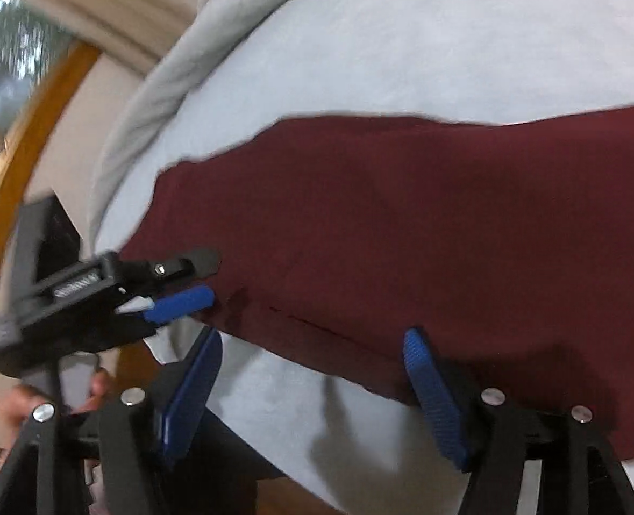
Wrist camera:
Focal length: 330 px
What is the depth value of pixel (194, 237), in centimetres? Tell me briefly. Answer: Approximately 34.9 cm.
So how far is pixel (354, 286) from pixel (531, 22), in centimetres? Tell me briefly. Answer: It's about 28.0 cm.
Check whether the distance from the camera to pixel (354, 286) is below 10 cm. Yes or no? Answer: No.
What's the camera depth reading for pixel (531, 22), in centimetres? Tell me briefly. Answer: 18.7 cm, roughly.
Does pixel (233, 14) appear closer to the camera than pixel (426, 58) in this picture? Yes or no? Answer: No.
